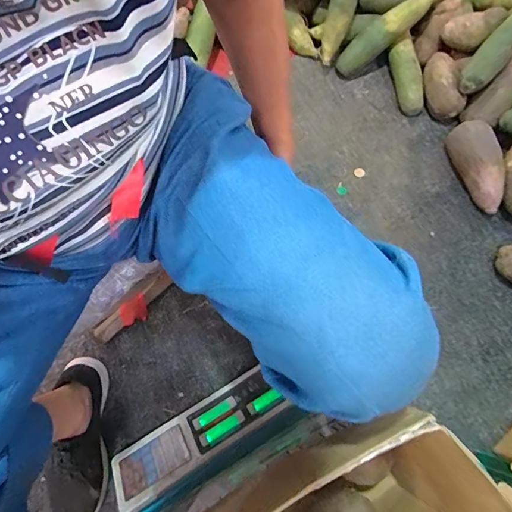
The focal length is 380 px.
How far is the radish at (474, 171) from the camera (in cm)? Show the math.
Opposite edges: (455, 126), (498, 210)
Actual span: about 17.8 cm
Span in the image = sqrt((498 - 455)^2 + (210 - 126)^2) = 94 px
Depth = focal length * actual span / span in the image = 380 * 17.8 / 94 = 72.0 cm
